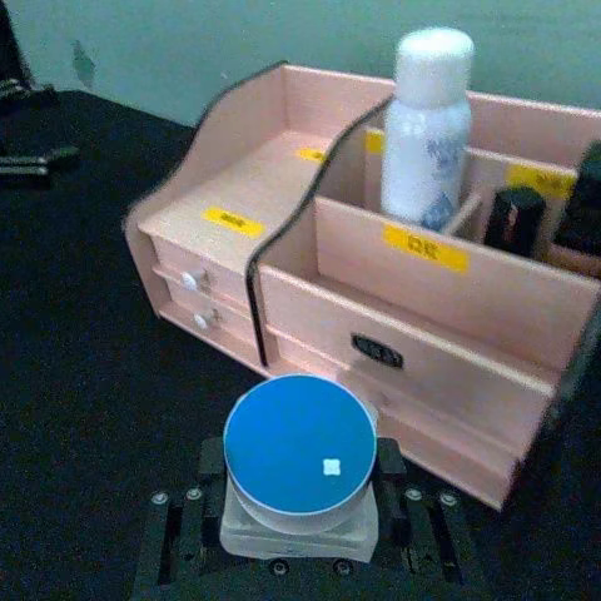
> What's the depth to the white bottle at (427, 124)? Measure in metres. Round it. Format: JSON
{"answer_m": 0.24}
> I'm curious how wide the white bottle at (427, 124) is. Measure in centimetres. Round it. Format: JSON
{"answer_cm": 4}
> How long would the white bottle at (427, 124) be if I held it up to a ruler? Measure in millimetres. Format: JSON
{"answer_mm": 98}
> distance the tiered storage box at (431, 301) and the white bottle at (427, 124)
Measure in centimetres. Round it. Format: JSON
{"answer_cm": 10}
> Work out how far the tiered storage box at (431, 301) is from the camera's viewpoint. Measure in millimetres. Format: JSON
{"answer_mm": 288}
